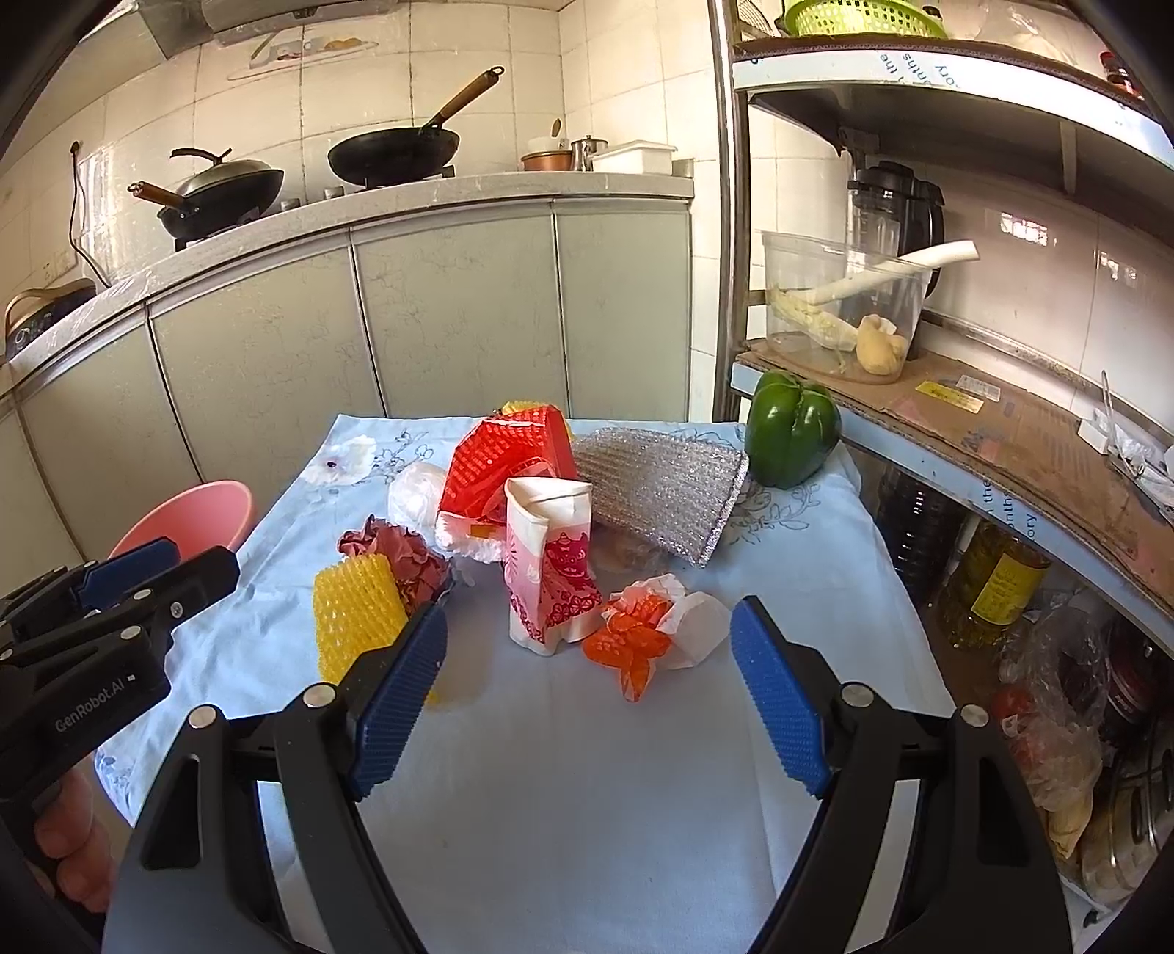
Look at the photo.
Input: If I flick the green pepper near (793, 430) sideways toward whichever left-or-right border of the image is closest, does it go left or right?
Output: right
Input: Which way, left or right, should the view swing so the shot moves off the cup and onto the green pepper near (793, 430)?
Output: right
